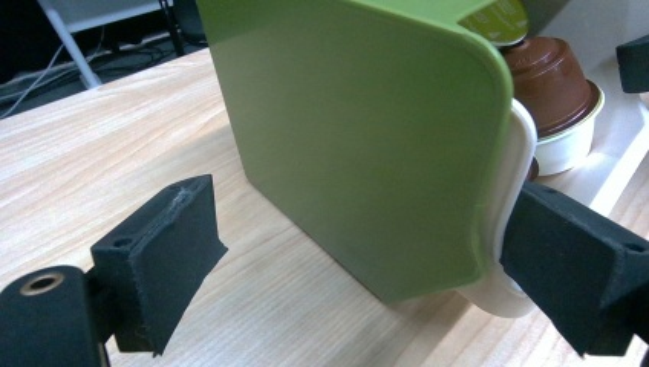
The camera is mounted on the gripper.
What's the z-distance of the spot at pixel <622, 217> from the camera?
Around 0.189 m.
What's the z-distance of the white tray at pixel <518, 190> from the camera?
Around 0.074 m.
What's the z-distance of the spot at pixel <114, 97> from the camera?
Around 0.299 m.
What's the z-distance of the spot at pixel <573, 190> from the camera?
Around 0.153 m.
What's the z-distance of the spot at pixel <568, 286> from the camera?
Around 0.067 m.
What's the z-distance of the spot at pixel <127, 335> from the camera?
Around 0.067 m.
